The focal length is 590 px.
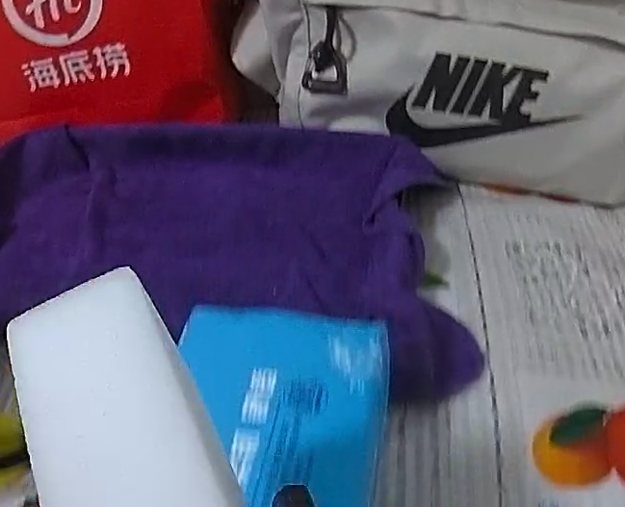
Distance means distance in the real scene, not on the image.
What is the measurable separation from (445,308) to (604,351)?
9.8cm

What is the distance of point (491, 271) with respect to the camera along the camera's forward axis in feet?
1.179

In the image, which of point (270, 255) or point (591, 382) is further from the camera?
point (270, 255)

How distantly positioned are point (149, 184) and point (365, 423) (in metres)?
0.307

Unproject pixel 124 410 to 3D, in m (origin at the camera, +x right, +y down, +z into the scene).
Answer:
(-0.031, 0.026, 0.093)

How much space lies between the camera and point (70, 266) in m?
0.373

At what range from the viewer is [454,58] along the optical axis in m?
0.383

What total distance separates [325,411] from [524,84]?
0.928 feet

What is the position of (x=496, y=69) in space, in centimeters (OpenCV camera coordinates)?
(12.9, -12.7, 38.1)

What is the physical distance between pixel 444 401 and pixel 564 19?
279 millimetres

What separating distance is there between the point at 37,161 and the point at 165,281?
0.204 meters

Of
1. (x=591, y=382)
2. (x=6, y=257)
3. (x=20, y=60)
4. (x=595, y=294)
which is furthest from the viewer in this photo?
(x=20, y=60)

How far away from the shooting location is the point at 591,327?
32.2 centimetres

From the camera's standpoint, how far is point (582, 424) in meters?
0.268

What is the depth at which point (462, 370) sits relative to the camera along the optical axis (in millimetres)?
293

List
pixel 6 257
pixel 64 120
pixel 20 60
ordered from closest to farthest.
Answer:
pixel 6 257 < pixel 20 60 < pixel 64 120

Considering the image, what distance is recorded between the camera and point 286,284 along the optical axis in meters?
0.348

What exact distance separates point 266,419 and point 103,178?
318 mm

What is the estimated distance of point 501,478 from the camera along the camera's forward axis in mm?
248

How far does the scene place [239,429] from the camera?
0.206 m

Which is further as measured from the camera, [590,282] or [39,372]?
[590,282]

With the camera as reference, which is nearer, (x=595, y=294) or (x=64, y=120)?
(x=595, y=294)

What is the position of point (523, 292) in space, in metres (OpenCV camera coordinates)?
(0.129, 0.020, 0.344)
